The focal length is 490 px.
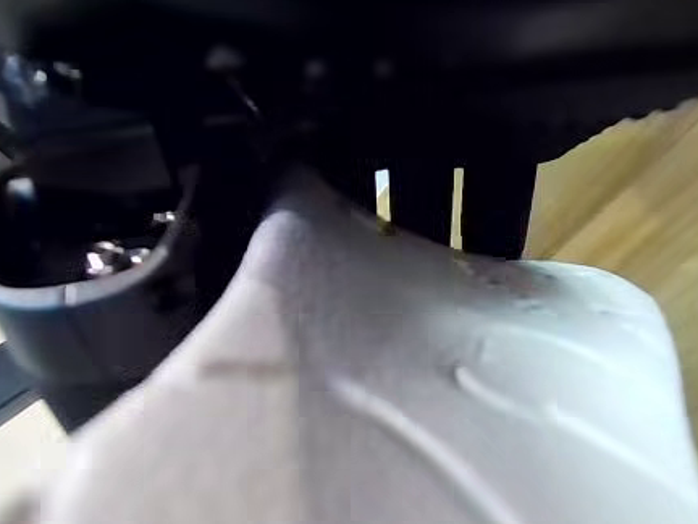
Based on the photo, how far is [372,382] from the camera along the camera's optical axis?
6.2cm

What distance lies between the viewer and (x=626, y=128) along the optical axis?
5.71 inches

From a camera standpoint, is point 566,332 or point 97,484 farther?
point 566,332

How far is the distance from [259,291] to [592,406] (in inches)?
1.97

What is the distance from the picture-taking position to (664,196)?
0.13 metres

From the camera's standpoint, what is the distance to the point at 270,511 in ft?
0.17

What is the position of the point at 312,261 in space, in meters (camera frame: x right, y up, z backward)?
(-0.005, 0.000, -0.068)

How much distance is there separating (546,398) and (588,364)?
12 mm

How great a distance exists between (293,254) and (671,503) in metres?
0.06

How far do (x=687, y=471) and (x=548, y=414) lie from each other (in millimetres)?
25

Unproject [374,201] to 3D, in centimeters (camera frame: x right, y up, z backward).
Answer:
(0.5, 1.1, -8.8)

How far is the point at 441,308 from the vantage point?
7.3cm

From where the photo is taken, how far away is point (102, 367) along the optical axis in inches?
2.33

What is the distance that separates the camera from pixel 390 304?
7.0 cm

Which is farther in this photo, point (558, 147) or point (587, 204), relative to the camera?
point (587, 204)

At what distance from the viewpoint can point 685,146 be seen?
13.4cm

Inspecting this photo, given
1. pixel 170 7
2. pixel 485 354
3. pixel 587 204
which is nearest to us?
pixel 170 7

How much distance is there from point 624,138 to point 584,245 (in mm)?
33

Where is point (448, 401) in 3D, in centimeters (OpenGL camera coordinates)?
(1.3, -1.9, -6.3)

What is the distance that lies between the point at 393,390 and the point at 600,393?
3.3cm

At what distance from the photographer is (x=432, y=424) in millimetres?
60

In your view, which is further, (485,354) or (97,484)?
(485,354)

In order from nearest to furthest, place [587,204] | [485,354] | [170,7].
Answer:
[170,7]
[485,354]
[587,204]
